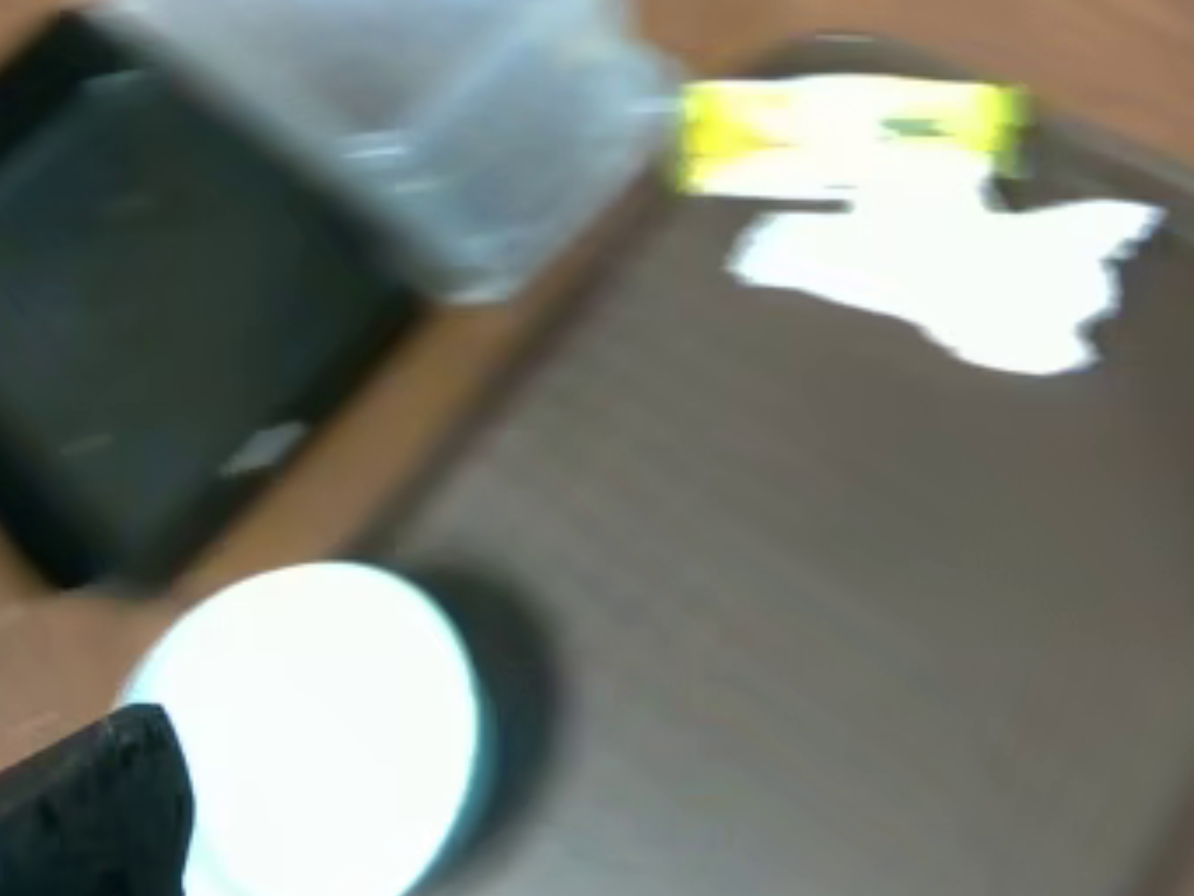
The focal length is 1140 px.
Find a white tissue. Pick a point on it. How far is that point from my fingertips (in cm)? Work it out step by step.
Where the fingertips would meet: pixel (718, 801), depth: about 9.5 cm
White tissue: pixel (992, 278), depth: about 41.2 cm
Ahead = object depth - fingertip depth = 41.2 - 9.5 = 31.7 cm
Right of the fingertips: about 9.8 cm
Down from the fingertips: about -7.3 cm
Straight-line distance = sqrt(ahead^2 + right^2 + down^2) = sqrt(31.7^2 + 9.8^2 + (-7.3)^2) = 34.0 cm
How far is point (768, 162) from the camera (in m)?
0.456
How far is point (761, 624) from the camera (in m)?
0.395
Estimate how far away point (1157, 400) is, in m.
0.402
